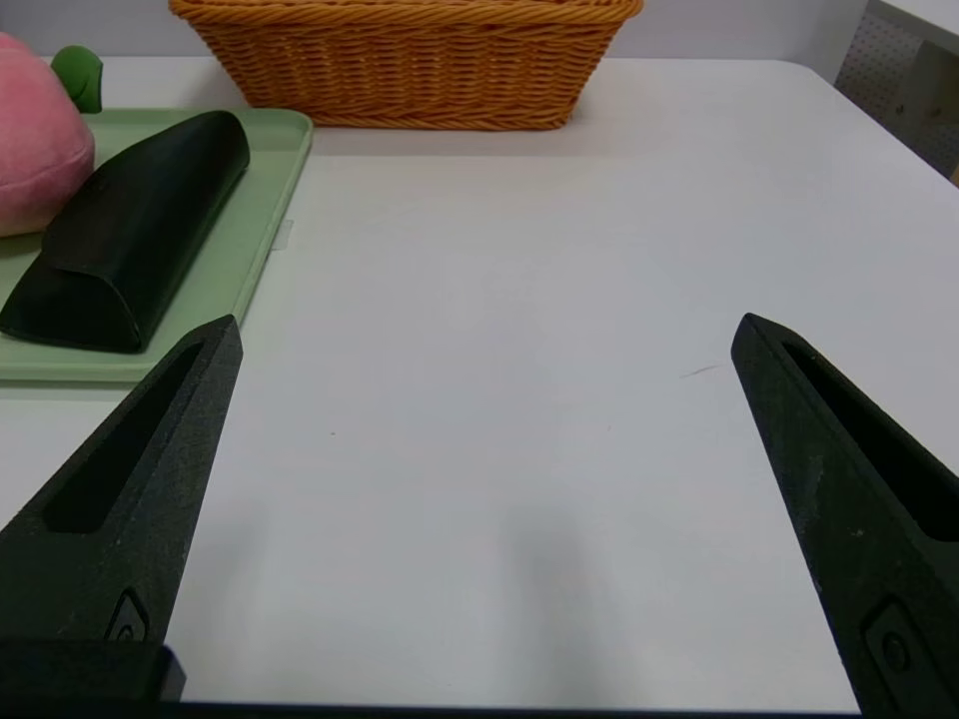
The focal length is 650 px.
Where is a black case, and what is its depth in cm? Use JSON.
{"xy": [92, 293], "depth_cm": 26.2}
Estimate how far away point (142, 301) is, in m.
0.269
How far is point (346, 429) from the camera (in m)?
0.241
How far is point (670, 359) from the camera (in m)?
0.270
